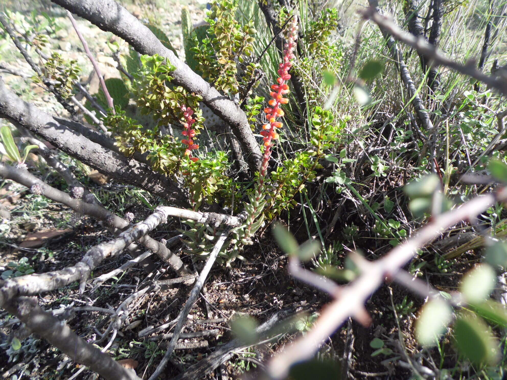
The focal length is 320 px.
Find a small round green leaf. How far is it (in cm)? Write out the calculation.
Pixel: (475, 340)
Opposite edges: (459, 316), (492, 364)
Size in pixels = √((492 − 459)² + (364 − 316)²) = 58 px
Real size ≈ 2.5 cm
Depth = focal length × real size / size in pixels = 320 × 2.5 / 58 = 13.8 cm
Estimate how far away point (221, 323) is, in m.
0.39
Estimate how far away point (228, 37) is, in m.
0.36
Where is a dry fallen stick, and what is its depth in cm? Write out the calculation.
Pixel: (123, 267)
Opposite edges: (93, 283), (152, 252)
Size in pixels = √((152 − 93)² + (283 − 252)²) = 67 px
Real size ≈ 7.6 cm
Depth = focal length × real size / size in pixels = 320 × 7.6 / 67 = 36.3 cm
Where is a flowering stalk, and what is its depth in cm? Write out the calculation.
Pixel: (269, 135)
Opposite edges: (227, 263), (296, 18)
Size in pixels = √((296 − 227)² + (263 − 18)²) = 255 px
Real size ≈ 28.4 cm
Depth = focal length × real size / size in pixels = 320 × 28.4 / 255 = 35.6 cm
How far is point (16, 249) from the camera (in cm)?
52.9
